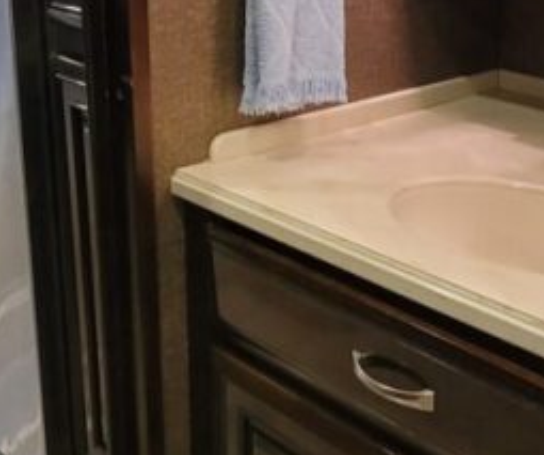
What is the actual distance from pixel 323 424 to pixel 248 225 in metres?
0.27

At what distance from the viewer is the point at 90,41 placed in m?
1.22

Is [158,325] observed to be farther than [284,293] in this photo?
Yes

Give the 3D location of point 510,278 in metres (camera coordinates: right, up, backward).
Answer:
(0.25, -0.05, -0.91)

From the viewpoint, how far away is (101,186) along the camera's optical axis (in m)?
1.29

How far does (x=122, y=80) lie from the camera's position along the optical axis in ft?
3.95

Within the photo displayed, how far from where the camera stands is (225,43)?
1.25m

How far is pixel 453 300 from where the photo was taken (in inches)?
35.4

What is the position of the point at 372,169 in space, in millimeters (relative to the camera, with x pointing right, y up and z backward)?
(142, 82, -1256)

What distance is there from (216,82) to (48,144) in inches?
15.9

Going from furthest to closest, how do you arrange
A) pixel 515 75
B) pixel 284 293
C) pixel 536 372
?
pixel 515 75
pixel 284 293
pixel 536 372

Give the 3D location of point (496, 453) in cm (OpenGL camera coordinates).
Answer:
(23, -23, -92)

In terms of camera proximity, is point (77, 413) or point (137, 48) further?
point (77, 413)

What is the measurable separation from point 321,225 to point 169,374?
43cm

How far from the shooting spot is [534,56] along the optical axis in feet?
5.24

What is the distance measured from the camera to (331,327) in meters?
1.09

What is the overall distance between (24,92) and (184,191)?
0.41 m

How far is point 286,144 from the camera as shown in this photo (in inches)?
53.6

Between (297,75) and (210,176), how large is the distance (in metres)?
0.19

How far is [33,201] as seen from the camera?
1566mm

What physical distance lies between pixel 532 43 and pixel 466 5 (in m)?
0.15

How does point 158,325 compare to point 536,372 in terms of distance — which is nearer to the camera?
point 536,372

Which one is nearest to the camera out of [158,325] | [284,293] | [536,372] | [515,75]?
[536,372]
